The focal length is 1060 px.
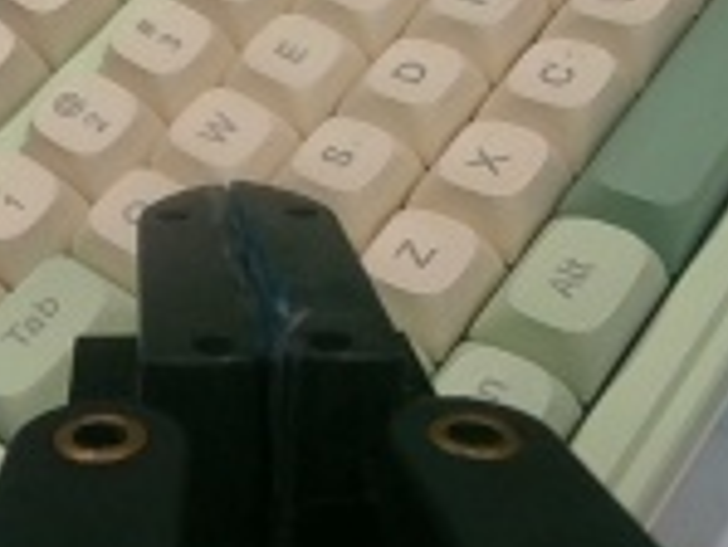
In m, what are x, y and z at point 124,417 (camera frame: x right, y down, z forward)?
(-0.018, 0.011, 0.077)

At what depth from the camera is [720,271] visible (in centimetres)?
15.1

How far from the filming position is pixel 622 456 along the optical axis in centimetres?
13.6

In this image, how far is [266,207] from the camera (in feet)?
0.358

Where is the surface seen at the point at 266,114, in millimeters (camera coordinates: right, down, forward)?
(-15, -24, 163)

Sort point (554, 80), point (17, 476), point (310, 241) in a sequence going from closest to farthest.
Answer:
point (17, 476) → point (310, 241) → point (554, 80)

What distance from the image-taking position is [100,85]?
164 millimetres

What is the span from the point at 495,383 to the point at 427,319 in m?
0.013

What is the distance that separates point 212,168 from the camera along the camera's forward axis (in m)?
0.158

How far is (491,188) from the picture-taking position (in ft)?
0.499

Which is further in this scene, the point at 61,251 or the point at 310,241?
the point at 61,251

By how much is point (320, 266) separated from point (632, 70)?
0.086m

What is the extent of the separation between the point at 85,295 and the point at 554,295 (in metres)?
0.062

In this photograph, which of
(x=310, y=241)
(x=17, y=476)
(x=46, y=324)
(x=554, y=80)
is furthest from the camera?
(x=554, y=80)

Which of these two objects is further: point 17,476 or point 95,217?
point 95,217

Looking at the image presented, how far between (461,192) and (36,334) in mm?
62

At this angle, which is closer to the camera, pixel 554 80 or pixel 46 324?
pixel 46 324

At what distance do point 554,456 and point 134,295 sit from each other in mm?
84

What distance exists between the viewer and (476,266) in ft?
0.478

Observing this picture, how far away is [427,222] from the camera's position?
0.149 m

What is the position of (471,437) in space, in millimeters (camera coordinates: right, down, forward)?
(8, 12, 81)

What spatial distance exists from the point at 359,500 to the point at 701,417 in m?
0.073

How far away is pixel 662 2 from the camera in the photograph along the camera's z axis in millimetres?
171
